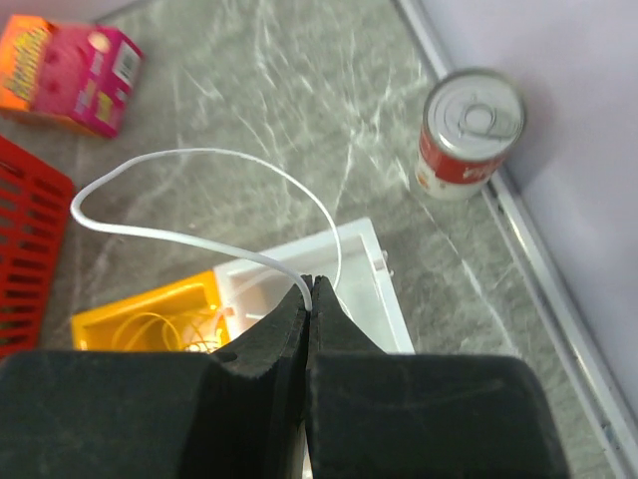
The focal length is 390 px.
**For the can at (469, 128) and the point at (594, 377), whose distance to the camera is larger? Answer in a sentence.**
The point at (594, 377) is the farther one.

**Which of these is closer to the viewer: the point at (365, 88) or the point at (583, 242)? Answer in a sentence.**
It looks like the point at (583, 242) is nearer.

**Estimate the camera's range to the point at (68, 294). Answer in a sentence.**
Its depth is about 39.1 cm.

